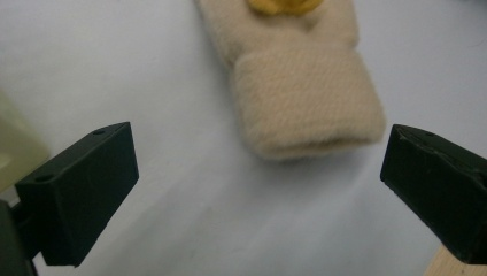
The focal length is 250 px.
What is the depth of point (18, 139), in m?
0.110
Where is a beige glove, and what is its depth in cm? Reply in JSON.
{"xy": [310, 108], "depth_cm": 11.6}
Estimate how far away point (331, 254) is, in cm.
12.6
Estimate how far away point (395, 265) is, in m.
0.127
